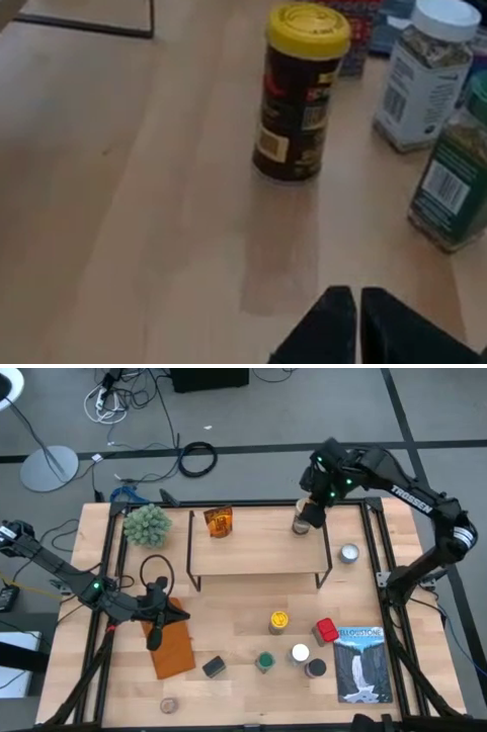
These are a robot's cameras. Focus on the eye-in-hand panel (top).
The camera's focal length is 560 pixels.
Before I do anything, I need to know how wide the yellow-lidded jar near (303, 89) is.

For the yellow-lidded jar near (303, 89), the width is 4.1cm.

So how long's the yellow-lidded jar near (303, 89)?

The longest visible dimension of the yellow-lidded jar near (303, 89) is 11.3cm.

